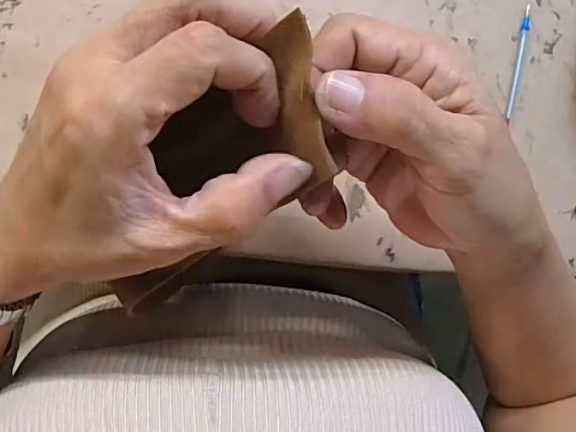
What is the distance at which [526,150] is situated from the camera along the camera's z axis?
276 mm

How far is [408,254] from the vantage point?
27.4 centimetres

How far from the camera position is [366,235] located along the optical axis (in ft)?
0.866

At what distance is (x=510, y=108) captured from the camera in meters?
0.267

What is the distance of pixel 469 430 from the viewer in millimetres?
258

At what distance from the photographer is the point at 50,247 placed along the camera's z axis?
0.148m

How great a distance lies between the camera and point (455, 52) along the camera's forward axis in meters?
0.157
